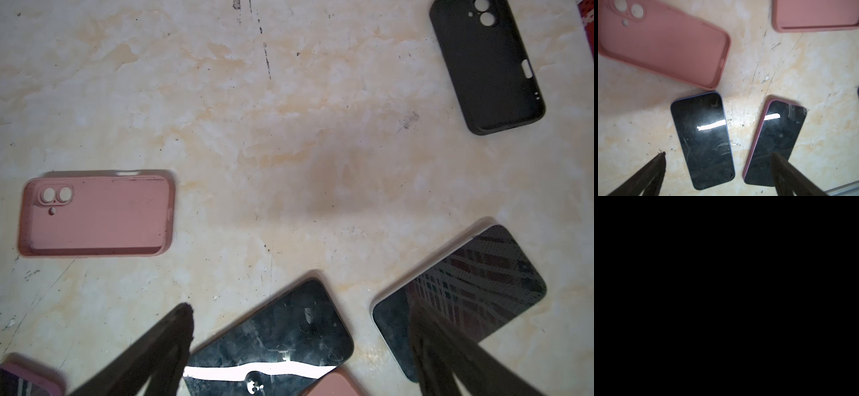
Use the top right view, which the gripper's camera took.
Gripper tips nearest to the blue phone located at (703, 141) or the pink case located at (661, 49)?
Nearer: the blue phone
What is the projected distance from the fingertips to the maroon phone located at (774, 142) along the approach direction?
7.0 cm forward.
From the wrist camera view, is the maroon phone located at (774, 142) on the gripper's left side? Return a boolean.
False
